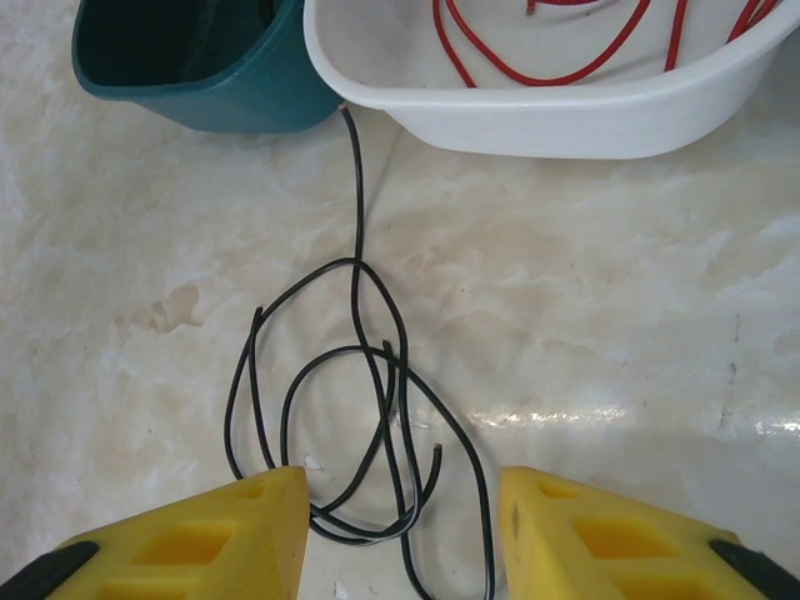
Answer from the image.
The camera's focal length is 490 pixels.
> What forward distance along the tool axis separates the fingertips from the teal bin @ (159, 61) in cm?
26.2 centimeters
> to reach the teal bin do the jaws go right? Answer yes or no.
No
> Where along the depth axis is the white tray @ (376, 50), counting from the camera in cm?
21.2 centimeters
> What's the lateral misalignment of the white tray relative to the jaws in cm?
1.0 centimeters to the left
